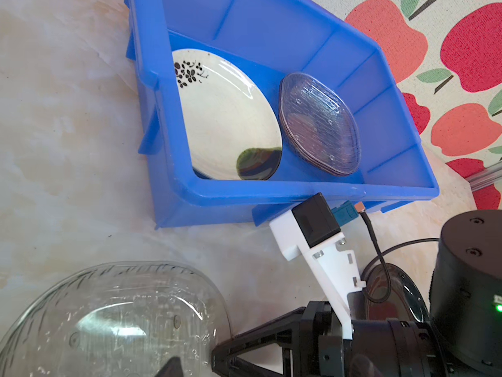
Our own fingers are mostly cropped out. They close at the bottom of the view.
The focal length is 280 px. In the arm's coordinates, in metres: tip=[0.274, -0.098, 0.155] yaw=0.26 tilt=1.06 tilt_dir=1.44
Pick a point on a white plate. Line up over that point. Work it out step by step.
White plate: at (234, 139)
Spot straight below the gripper: (154, 367)
Gap right in the image ≈ 0.045 m
Gap up in the image ≈ 0.209 m
Image right, in the arm's axes = (cos(yaw), sin(yaw)) = (cos(0.26), sin(0.26)) = (0.966, 0.257)
Image up, in the arm's axes = (-sin(yaw), cos(yaw)) = (-0.257, 0.966)
Move = gap right × image right + gap up × image up = 0.045 × (0.966, 0.257) + 0.209 × (-0.257, 0.966) = (-0.010, 0.213) m
Goal = tip + move = (0.274, -0.098) + (-0.010, 0.213) = (0.264, 0.115) m
Length of the move = √((-0.010)² + 0.213²) = 0.213 m
Lined up before the move (within 0.02 m)? 0.213 ≥ 0.02, so no
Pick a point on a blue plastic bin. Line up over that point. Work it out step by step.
Blue plastic bin: at (232, 12)
Spot straight below the gripper: (154, 367)
Gap right in the image ≈ 0.010 m
Gap up in the image ≈ 0.326 m
Image right, in the arm's axes = (cos(yaw), sin(yaw)) = (cos(0.26), sin(0.26)) = (0.966, 0.257)
Image up, in the arm's axes = (-sin(yaw), cos(yaw)) = (-0.257, 0.966)
Move = gap right × image right + gap up × image up = 0.010 × (0.966, 0.257) + 0.326 × (-0.257, 0.966) = (-0.074, 0.317) m
Goal = tip + move = (0.274, -0.098) + (-0.074, 0.317) = (0.200, 0.219) m
Length of the move = √((-0.074)² + 0.317²) = 0.326 m
Lined up before the move (within 0.02 m)? 0.326 ≥ 0.02, so no
